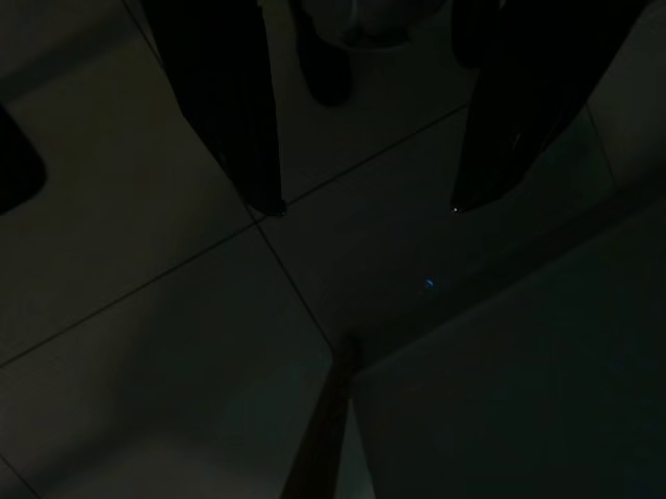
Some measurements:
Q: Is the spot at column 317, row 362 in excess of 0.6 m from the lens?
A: Yes.
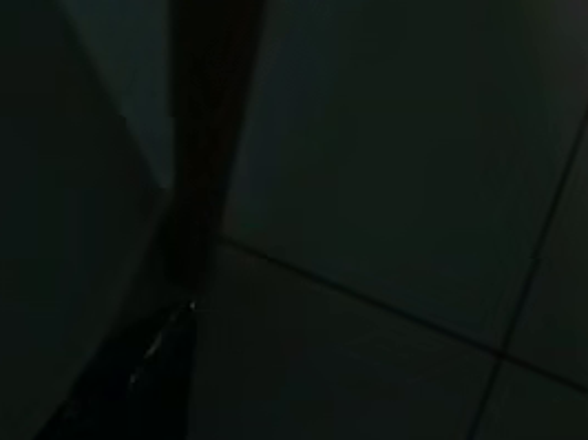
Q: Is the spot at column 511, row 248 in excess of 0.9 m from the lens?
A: No.
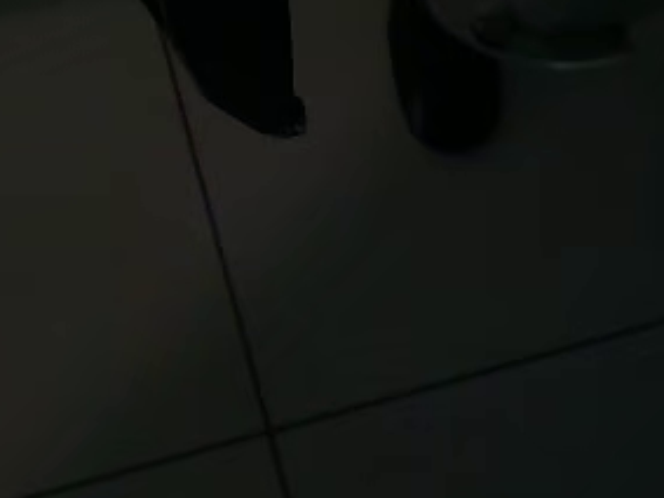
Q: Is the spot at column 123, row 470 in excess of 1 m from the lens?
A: No.
